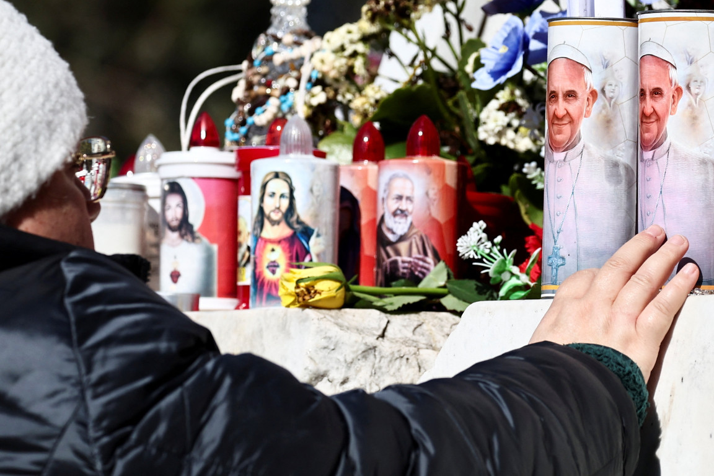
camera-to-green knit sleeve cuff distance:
43.5 inches.
